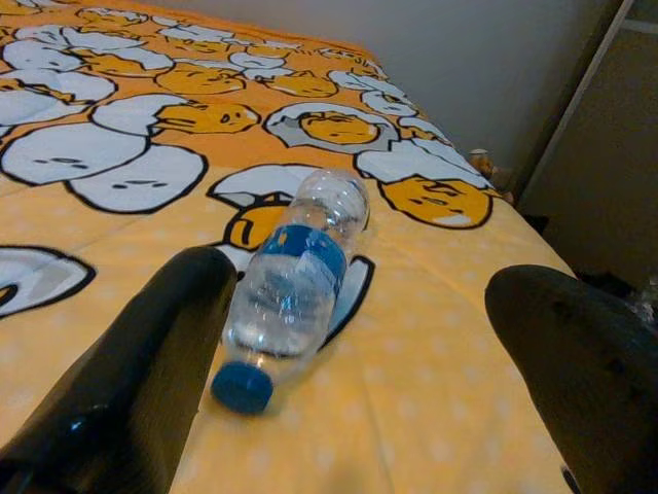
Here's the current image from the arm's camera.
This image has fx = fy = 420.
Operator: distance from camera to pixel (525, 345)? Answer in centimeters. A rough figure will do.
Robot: 9 cm
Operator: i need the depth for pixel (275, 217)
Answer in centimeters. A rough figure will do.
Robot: 36 cm
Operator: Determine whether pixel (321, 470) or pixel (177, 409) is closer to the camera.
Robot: pixel (177, 409)
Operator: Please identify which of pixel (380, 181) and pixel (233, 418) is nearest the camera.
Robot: pixel (233, 418)
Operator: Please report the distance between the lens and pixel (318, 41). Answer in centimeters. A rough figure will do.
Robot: 111 cm
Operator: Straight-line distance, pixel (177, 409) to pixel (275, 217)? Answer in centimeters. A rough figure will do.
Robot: 29 cm
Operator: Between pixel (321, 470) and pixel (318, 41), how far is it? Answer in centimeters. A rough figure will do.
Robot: 112 cm
